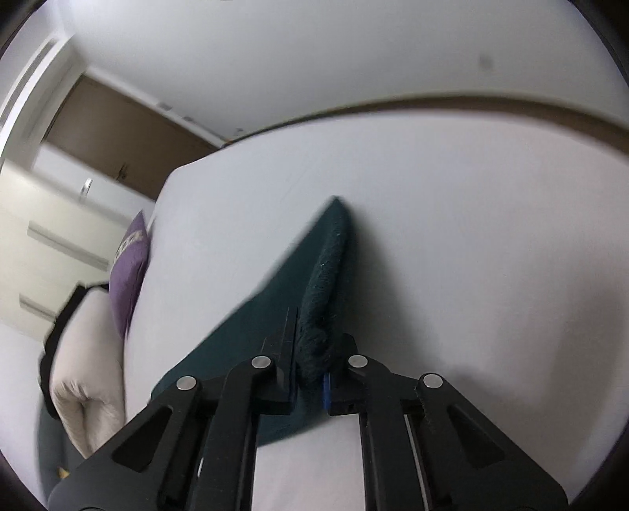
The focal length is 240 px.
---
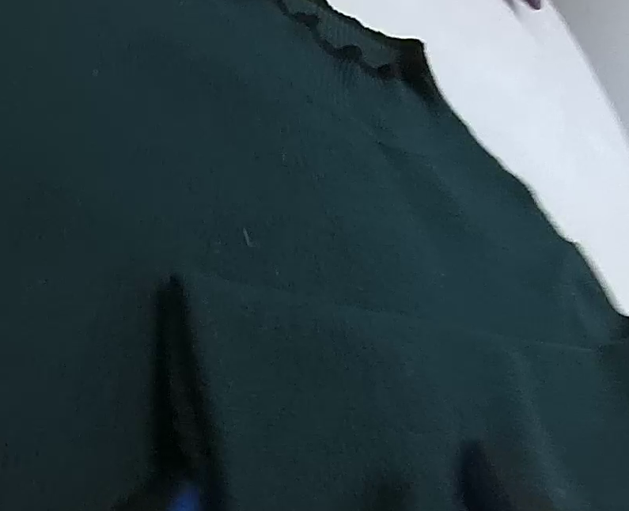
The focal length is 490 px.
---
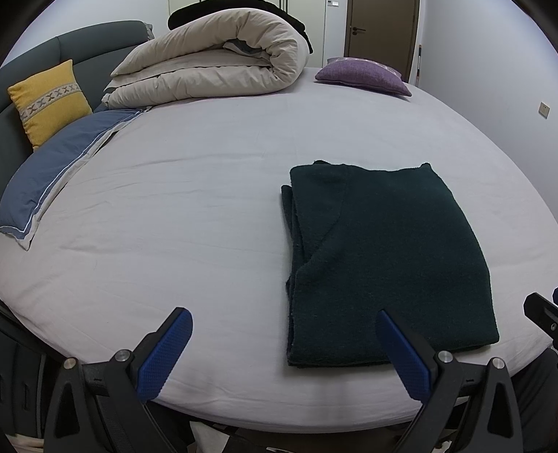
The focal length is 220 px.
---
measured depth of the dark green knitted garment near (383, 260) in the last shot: 8.1 inches.
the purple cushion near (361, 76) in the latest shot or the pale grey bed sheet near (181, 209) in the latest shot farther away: The purple cushion.
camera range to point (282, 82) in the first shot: 40.3 inches.
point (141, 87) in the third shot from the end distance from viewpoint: 59.3 inches.
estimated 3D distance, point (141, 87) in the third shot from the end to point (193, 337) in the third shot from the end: 100.5 inches.
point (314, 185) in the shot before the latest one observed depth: 6.3 inches.
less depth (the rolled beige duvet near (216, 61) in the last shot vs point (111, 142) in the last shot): Point (111, 142) in the last shot.
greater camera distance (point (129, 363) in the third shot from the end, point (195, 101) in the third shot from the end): Point (195, 101) in the third shot from the end.
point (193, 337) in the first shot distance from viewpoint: 11.6 inches.
